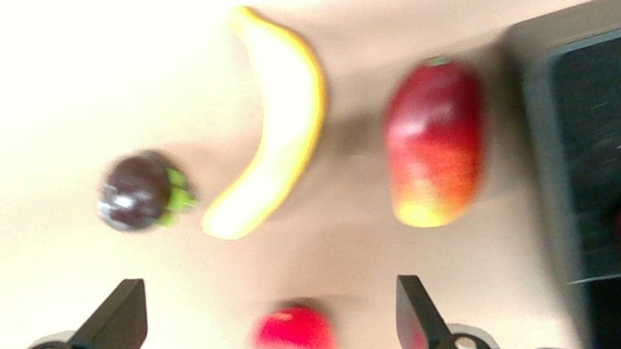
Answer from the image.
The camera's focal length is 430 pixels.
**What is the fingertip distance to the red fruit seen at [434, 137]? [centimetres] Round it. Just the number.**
14

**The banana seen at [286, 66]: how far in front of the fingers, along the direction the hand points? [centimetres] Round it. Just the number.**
13

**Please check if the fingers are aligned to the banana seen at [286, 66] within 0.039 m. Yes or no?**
no

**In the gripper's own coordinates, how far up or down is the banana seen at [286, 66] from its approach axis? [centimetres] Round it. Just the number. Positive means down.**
-9

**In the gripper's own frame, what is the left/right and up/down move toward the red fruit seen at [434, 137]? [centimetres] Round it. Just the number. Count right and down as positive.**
(9, -5)

